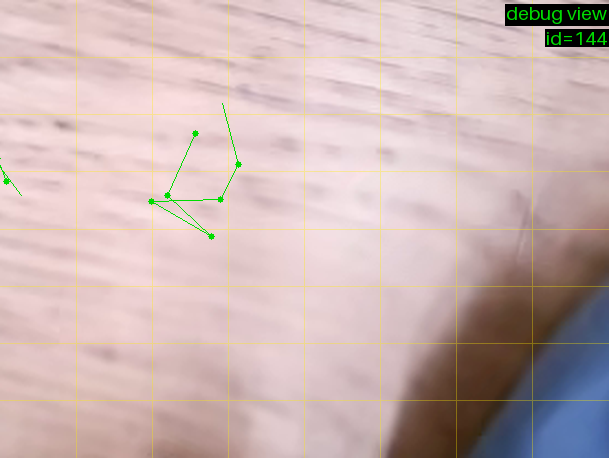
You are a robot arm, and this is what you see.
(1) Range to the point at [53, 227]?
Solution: 87 mm
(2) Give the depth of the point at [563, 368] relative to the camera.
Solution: 88 mm
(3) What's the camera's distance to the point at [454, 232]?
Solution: 100 mm
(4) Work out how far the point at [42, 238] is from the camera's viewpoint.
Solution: 87 mm
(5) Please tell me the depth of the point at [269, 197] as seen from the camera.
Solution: 94 mm
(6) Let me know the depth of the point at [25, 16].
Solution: 87 mm
